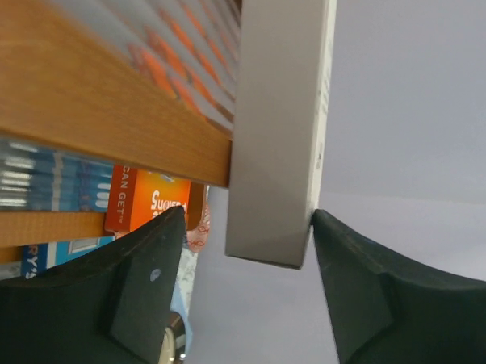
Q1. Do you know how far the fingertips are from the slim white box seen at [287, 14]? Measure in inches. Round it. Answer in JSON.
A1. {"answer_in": 3}

